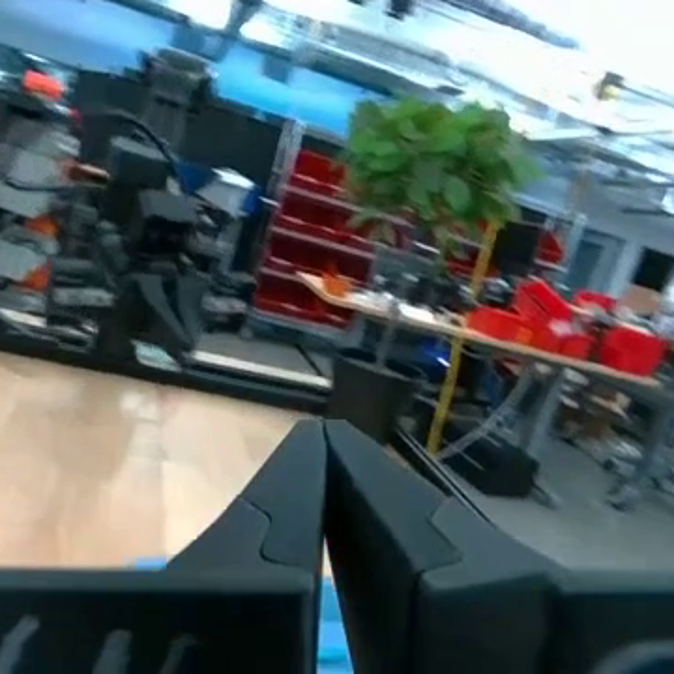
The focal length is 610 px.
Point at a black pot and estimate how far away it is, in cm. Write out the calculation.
Pixel: (375, 386)
Edges: (333, 373), (404, 408)
Size in the image = sqrt((404 - 333)^2 + (408 - 373)^2) = 79 px
True size: about 9.0 cm
Distance from the camera = focal length * true size / size in the image = 610 * 9.0 / 79 = 69.5 cm
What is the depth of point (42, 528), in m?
0.401
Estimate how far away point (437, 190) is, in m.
0.606
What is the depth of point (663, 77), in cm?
424.6
